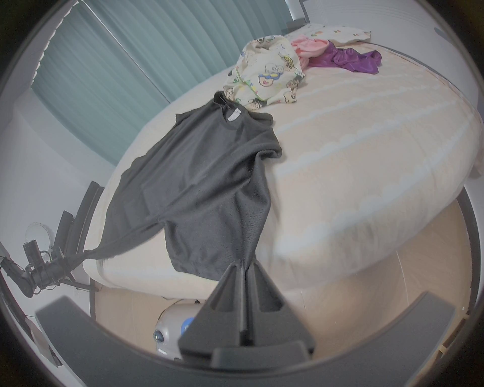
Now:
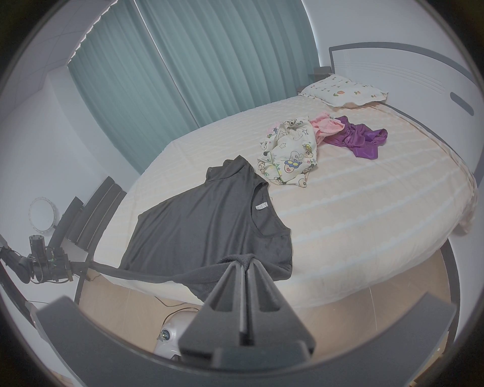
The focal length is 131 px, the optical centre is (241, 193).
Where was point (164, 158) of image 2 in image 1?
[136, 141]
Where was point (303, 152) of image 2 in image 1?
[283, 64]
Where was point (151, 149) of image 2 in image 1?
[128, 141]
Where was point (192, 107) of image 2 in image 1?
[161, 85]
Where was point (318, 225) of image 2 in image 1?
[330, 136]
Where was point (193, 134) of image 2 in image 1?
[164, 110]
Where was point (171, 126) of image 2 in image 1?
[143, 111]
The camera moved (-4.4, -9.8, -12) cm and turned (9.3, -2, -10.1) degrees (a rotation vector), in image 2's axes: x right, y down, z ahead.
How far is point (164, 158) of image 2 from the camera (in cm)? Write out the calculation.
Same point in image 1: (136, 141)
Lens distortion: too large to triangulate
Depth by eye ≈ 102.8 cm
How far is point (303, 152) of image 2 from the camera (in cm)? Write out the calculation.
Same point in image 1: (283, 64)
Lens distortion: too large to triangulate
Depth by eye ≈ 35.6 cm
